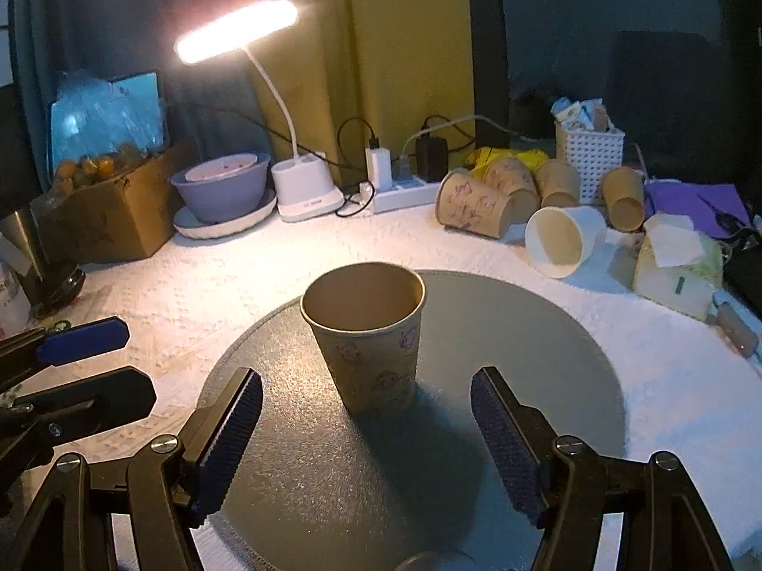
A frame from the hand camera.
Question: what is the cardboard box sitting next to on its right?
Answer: a bluish-purple bowl on a white plate

Question: Where along the depth axis is the brown printed paper cup at (366,338), counting from the camera, in inches? Format: JSON
Answer: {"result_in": 6.9}

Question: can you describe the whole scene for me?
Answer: a table covered with a white textured cloth has a round grey mat in the middle with a patterned paper cup standing on it, and black gripper fingers reach in from the bottom and left. behind it are a lit white desk lamp, a box of round orange-brown items, stacked bowls, a power strip and several cups lying on their sides. a white basket, something purple and other clutter sit on the right, with blue and yellow curtains in the background.

Question: depth from camera for the white embossed cloth at (207,297)
(in inches) Format: JSON
Answer: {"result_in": 14.7}

Question: how long is the thing, the brown printed paper cup at (366,338)
(in inches) Format: JSON
Answer: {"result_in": 3.8}

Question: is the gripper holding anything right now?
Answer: no, its jaws are open and empty

